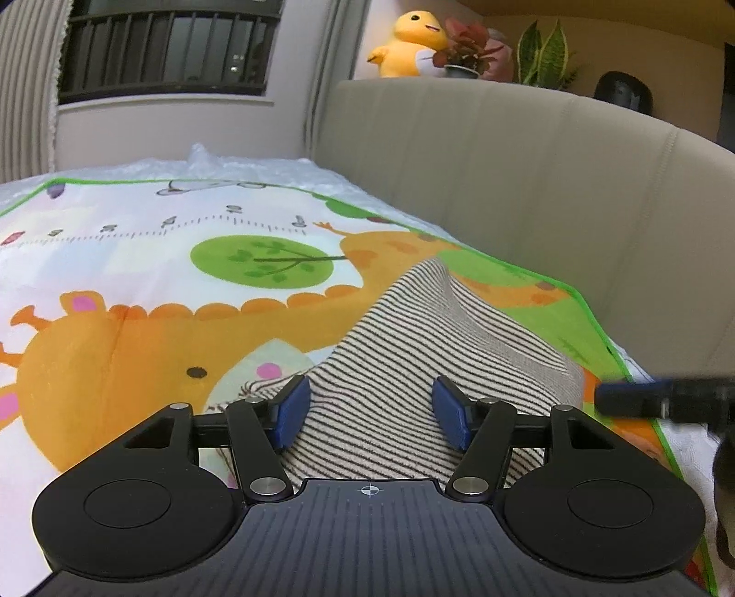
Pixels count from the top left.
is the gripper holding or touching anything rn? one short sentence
It seems to have the black-and-white striped cloth between its blue-tipped fingers.
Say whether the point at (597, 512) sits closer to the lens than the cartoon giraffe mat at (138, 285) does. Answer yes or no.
yes
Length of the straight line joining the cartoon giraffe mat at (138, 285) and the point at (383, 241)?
about 323mm
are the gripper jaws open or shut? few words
Open, fingers apart
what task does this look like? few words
Probably picking up or folding fabric
